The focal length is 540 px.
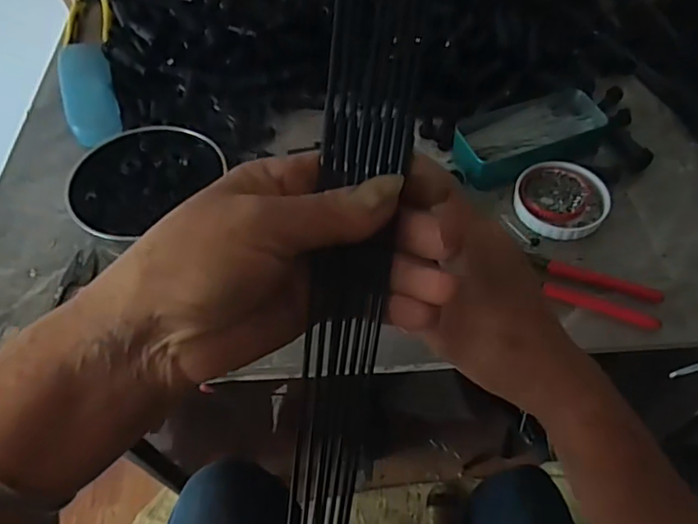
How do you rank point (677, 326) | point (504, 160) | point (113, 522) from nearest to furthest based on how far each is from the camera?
point (677, 326) → point (504, 160) → point (113, 522)

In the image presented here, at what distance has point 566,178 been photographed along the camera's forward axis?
0.542 metres

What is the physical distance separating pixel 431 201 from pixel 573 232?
33.0 centimetres

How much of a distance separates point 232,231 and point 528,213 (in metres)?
0.384

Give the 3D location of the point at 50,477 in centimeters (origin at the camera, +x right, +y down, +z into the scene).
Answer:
(-10.7, 7.9, 20.3)

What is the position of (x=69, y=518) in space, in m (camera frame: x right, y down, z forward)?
(-0.567, 0.527, 1.134)

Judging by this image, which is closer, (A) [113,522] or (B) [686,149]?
(B) [686,149]

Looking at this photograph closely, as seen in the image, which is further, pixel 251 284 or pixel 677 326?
pixel 677 326

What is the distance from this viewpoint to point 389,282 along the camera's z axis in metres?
0.232

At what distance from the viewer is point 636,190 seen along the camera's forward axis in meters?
0.544

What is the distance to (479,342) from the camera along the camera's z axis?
0.258 metres

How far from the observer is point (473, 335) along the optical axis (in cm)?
25.9

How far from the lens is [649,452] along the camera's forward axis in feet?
0.863

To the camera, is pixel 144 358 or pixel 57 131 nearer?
pixel 144 358

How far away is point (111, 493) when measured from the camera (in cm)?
117.3

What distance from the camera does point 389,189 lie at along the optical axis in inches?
8.54

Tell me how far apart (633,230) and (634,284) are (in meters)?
0.065

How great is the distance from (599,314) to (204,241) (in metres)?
0.374

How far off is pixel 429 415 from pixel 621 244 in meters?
0.756

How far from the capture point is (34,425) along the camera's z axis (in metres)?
0.196

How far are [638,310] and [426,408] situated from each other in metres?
0.769

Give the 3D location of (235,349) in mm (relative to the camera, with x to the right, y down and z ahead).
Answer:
(-44, 35, 218)

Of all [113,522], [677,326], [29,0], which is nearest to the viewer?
[677,326]
